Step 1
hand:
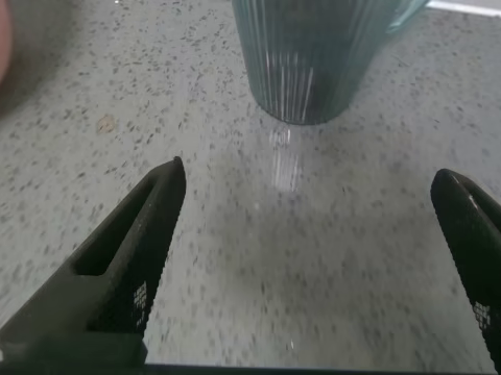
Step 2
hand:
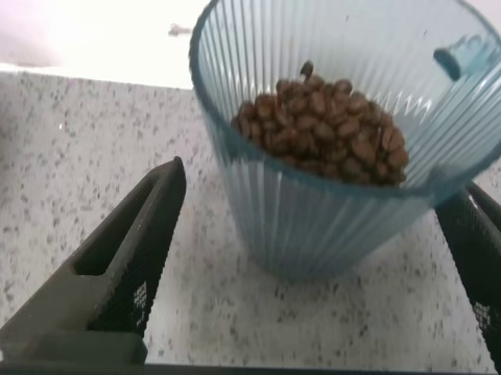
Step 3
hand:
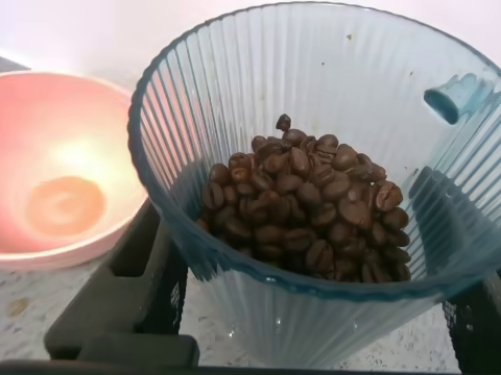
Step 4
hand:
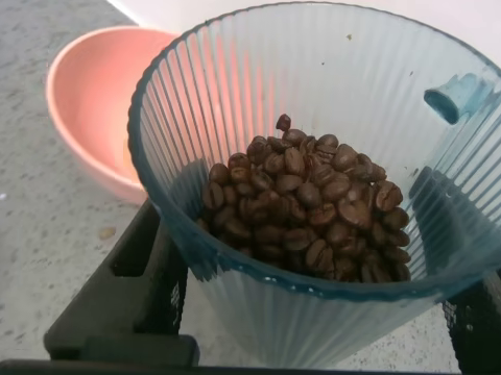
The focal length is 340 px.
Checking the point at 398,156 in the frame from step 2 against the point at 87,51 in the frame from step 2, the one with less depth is the point at 398,156 in the frame from step 2.
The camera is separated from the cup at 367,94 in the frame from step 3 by 5 inches.
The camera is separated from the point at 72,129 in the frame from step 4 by 9 inches.
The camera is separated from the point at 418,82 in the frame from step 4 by 5 inches.
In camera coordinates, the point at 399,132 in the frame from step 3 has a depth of 5 inches.
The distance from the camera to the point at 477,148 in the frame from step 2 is 3 inches.
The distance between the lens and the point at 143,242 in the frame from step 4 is 3 inches.
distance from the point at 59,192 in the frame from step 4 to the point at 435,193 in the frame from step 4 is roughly 10 inches
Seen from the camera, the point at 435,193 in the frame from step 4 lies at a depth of 4 inches.
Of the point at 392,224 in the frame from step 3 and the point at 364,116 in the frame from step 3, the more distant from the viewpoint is the point at 364,116 in the frame from step 3.
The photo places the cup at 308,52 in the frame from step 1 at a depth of 6 inches.
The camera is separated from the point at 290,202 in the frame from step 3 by 4 inches.
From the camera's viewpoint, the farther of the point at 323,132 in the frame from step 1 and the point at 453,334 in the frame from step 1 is the point at 323,132 in the frame from step 1.
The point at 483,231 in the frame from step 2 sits 3 inches from the camera.
